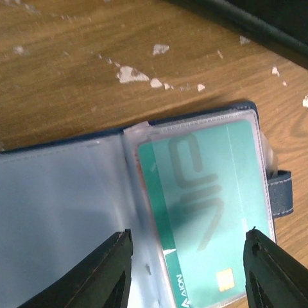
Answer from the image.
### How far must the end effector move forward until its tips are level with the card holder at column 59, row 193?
0.007 m.

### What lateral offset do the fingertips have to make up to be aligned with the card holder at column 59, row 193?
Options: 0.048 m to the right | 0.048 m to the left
0.048 m to the left

